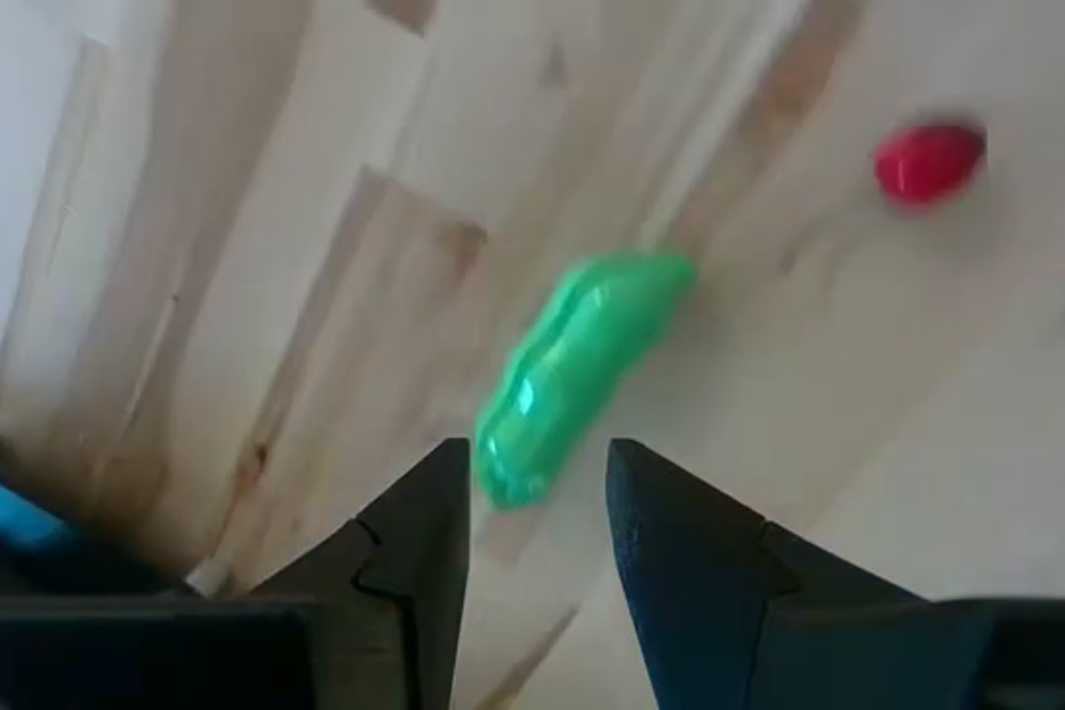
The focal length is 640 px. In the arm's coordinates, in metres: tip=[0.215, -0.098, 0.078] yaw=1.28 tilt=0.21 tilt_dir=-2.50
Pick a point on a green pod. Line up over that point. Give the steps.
Green pod: at (608, 312)
Where the gripper would land: (571, 375)
Gap right in the image ≈ 0.010 m
Gap up in the image ≈ 0.016 m
Image right, in the arm's axes = (cos(yaw), sin(yaw)) = (cos(1.28), sin(1.28)) = (0.287, 0.958)
Image up, in the arm's axes = (-sin(yaw), cos(yaw)) = (-0.958, 0.287)
Move = gap right × image right + gap up × image up = 0.010 × (0.287, 0.958) + 0.016 × (-0.958, 0.287) = (-0.012, 0.014) m
Goal = tip + move = (0.215, -0.098) + (-0.012, 0.014) = (0.203, -0.084) m
Distance to move = √((-0.012)² + 0.014²) = 0.018 m
Already lined up (within 0.02 m)? 0.018 < 0.02, so yes
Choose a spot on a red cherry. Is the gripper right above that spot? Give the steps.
Red cherry: at (927, 158)
Where the gripper would land: (571, 375)
Gap right in the image ≈ 0.088 m
Gap up in the image ≈ 0.055 m
Image right, in the arm's axes = (cos(yaw), sin(yaw)) = (cos(1.28), sin(1.28)) = (0.287, 0.958)
Image up, in the arm's axes = (-sin(yaw), cos(yaw)) = (-0.958, 0.287)
Move = gap right × image right + gap up × image up = 0.088 × (0.287, 0.958) + 0.055 × (-0.958, 0.287) = (-0.027, 0.100) m
Goal = tip + move = (0.215, -0.098) + (-0.027, 0.100) = (0.188, 0.002) m
Distance to move = √((-0.027)² + 0.100²) = 0.104 m
Lined up (within 0.02 m)? 0.104 ≥ 0.02, so no
